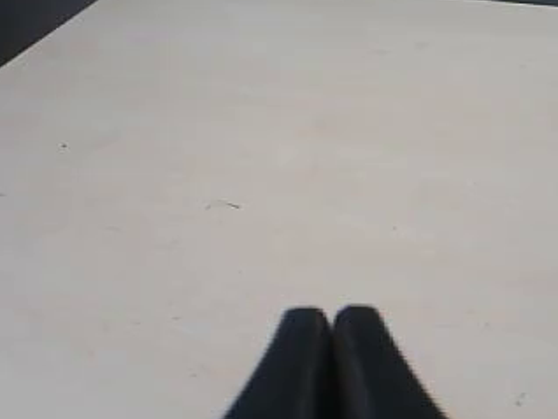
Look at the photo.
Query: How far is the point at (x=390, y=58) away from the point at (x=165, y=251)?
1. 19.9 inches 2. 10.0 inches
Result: 2
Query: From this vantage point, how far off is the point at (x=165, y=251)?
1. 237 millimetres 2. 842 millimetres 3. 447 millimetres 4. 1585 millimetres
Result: 3
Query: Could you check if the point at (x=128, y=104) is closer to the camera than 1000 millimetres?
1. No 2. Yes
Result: 2
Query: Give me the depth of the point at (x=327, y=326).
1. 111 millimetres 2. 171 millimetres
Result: 1
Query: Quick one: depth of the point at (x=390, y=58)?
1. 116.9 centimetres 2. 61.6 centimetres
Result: 2
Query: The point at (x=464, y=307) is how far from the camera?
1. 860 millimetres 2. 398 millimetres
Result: 2
